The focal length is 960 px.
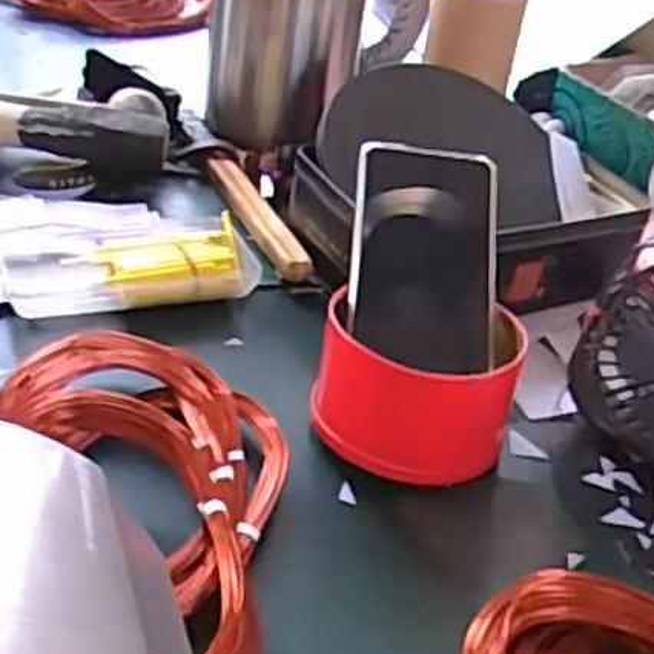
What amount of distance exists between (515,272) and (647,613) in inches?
10.40

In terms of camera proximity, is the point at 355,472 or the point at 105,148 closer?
the point at 355,472

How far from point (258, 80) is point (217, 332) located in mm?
294

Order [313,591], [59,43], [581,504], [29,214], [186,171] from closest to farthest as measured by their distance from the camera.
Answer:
[313,591] → [581,504] → [29,214] → [186,171] → [59,43]

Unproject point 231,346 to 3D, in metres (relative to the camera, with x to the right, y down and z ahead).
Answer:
(-0.058, 0.011, 0.576)

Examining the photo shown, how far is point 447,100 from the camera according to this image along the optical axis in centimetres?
73.1

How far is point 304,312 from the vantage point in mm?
626

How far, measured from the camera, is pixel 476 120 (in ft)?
2.45

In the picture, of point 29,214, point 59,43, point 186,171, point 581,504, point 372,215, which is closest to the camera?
point 581,504

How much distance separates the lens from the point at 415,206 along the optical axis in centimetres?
189.8

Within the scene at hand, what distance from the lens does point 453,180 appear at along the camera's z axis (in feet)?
6.08

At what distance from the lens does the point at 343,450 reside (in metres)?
0.49

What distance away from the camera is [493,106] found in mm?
739

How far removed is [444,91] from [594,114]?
0.557 ft

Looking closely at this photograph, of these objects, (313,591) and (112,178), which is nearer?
(313,591)

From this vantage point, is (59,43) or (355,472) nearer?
(355,472)

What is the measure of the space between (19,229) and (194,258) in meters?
0.13

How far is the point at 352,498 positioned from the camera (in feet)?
1.59

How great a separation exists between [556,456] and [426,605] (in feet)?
0.46

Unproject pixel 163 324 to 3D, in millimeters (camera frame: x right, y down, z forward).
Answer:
(-100, -2, 585)

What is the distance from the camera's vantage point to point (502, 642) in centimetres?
40.9

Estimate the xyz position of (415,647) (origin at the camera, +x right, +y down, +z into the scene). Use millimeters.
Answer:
(38, 138, 424)

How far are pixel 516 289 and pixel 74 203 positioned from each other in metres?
0.31
